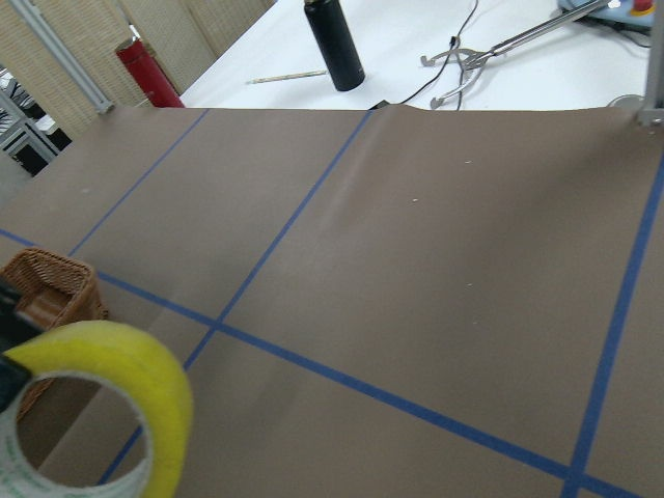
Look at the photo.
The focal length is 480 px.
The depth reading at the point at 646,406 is 35.2 cm.
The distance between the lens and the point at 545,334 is 41.6 cm.
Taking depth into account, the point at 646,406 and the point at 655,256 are 14.0 cm apart.
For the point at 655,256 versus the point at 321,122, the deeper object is the point at 321,122.
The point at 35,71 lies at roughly 154.1 cm from the camera.
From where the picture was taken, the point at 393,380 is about 44.4 cm away.
